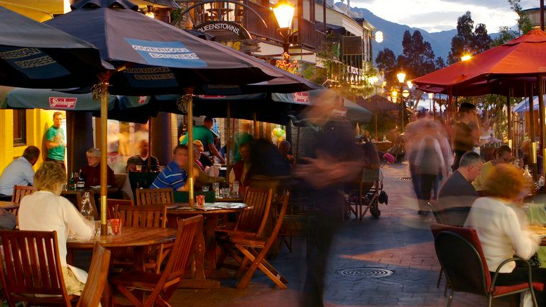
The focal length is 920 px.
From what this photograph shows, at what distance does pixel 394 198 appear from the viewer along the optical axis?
883 inches

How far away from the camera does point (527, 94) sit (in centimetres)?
1593

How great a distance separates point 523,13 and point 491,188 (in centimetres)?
3685

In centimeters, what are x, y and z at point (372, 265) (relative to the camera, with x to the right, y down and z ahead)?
(123, 138, 1145)

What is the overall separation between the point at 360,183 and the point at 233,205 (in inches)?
234

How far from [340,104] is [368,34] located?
65.2m

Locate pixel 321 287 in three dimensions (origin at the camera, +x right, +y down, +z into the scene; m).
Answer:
(0.37, 1.01, 7.02)

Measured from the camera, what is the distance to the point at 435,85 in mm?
12573

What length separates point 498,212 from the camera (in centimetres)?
690

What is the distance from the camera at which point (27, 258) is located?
630 centimetres

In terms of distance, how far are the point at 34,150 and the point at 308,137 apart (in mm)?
5621

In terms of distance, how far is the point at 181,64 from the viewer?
781 centimetres

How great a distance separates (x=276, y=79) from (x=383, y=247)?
174 inches

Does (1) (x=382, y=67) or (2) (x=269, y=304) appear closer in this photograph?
(2) (x=269, y=304)

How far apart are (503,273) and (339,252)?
18.9 ft

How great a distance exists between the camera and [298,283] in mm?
10238

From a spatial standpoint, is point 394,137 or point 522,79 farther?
point 394,137

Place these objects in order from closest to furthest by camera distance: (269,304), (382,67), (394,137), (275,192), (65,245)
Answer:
(65,245)
(269,304)
(275,192)
(394,137)
(382,67)

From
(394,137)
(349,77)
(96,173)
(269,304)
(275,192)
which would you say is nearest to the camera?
(269,304)

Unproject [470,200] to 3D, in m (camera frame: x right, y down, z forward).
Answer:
(1.77, 0.42, 8.25)

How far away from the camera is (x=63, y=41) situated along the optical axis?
606 cm

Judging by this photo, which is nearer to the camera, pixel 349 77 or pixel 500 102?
pixel 500 102

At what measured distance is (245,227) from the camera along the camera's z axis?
33.8 feet
